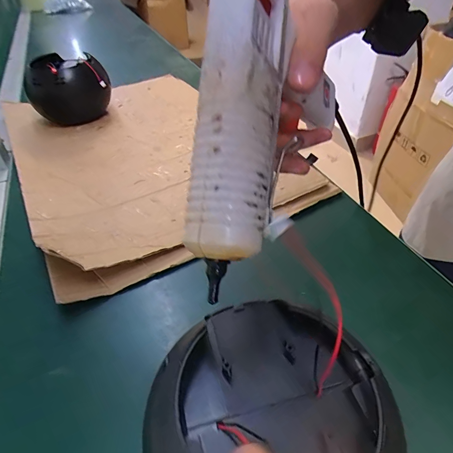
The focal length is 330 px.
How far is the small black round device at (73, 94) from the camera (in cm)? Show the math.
Opposite edges: (24, 89), (111, 89)
True size ≈ 14.7 cm
Apparent size = 111 - 24 = 87 px
Depth = focal length × true size / apparent size = 330 × 14.7 / 87 = 55.8 cm
